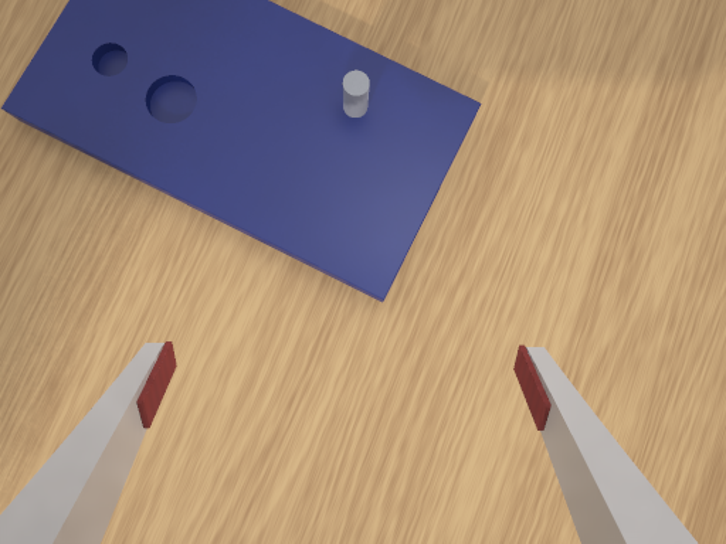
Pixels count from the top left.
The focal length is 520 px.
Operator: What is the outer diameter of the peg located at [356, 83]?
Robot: 9 millimetres.
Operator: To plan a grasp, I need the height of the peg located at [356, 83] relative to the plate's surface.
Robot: 17 millimetres.
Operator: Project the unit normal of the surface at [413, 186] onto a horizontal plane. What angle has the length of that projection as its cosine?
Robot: 90°.
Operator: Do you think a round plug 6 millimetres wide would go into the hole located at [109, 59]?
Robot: Yep.
